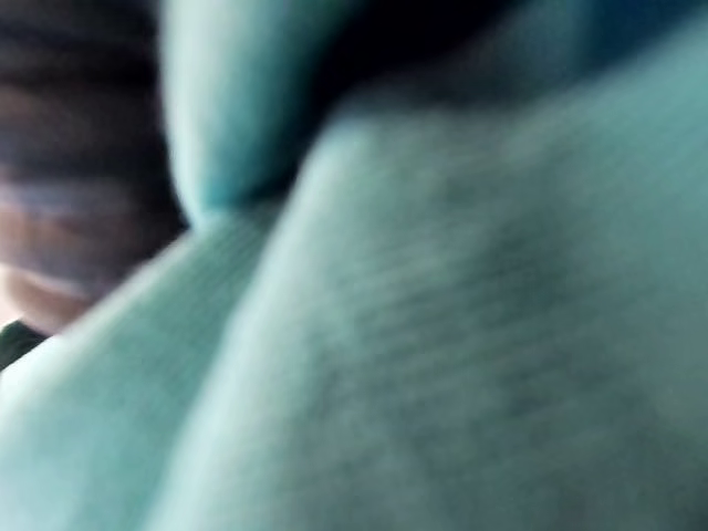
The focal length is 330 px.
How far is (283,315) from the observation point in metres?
0.04

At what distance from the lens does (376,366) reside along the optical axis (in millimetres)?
38

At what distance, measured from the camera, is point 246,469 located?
34 mm

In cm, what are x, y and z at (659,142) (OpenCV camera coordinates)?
(3.8, -1.6, 3.9)

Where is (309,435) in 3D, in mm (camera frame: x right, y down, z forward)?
(-4, 17, 35)

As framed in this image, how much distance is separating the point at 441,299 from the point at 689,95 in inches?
1.53

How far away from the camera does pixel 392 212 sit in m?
0.04

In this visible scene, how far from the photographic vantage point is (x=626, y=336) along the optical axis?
0.03m

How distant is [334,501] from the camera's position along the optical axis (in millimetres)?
33

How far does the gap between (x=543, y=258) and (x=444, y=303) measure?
0.01 m

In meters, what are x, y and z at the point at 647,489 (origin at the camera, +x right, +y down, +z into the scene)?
(0.038, 0.026, 0.040)

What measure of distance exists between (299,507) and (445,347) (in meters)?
0.02

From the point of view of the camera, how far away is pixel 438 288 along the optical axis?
0.04m

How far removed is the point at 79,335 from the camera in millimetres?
49

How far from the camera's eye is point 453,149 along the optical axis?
46 mm

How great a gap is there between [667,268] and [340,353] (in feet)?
0.12

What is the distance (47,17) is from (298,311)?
0.08 m

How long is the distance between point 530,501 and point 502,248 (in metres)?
0.03
